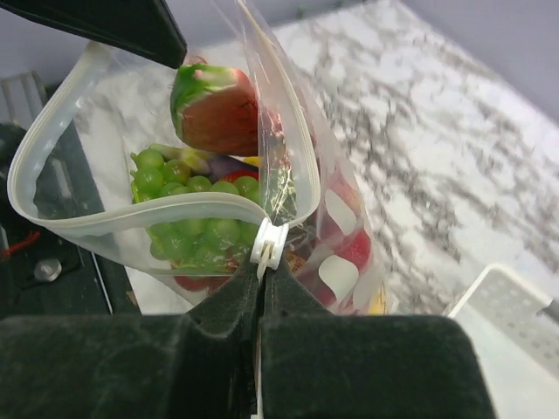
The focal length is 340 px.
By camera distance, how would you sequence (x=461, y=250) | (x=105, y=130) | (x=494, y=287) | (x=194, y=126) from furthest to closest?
(x=105, y=130) > (x=461, y=250) > (x=494, y=287) > (x=194, y=126)

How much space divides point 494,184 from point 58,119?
1.802 ft

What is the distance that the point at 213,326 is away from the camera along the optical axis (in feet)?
0.23

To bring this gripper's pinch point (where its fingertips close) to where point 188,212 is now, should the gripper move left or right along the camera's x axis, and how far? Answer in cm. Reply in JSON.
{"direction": "left", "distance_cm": 3.6}

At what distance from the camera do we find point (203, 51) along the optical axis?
2.075 feet

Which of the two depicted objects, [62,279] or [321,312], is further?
[62,279]

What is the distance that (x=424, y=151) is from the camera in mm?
534

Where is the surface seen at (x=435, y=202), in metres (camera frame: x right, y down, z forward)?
(0.219, -0.013, 0.486)

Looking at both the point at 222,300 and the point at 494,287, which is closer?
the point at 222,300

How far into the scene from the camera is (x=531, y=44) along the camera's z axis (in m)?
0.57

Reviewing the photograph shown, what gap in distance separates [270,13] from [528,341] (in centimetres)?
71.6

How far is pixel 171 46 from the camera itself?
7.02 inches

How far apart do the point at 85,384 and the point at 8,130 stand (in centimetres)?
42.1

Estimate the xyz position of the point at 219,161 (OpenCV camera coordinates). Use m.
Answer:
(-0.040, -0.032, 0.221)

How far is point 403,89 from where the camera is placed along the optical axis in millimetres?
605

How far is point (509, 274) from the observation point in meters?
0.35

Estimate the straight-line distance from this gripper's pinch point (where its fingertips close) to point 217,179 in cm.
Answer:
8.9

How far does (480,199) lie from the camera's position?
494mm

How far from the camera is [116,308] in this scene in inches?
15.53

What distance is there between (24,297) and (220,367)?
17.87 inches

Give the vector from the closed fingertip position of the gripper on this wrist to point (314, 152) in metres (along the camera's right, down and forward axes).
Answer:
(0.020, -0.047, 0.008)

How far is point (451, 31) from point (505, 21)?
4.41 inches

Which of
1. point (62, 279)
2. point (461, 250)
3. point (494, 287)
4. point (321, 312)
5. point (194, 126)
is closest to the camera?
point (321, 312)

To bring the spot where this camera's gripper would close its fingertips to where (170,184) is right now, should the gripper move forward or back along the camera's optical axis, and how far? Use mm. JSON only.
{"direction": "forward", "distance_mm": 64}

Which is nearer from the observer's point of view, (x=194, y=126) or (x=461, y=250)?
(x=194, y=126)

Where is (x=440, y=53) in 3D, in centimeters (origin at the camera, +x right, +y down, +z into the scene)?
(31.1, -31.0, 66.4)

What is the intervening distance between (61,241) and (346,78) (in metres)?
0.52
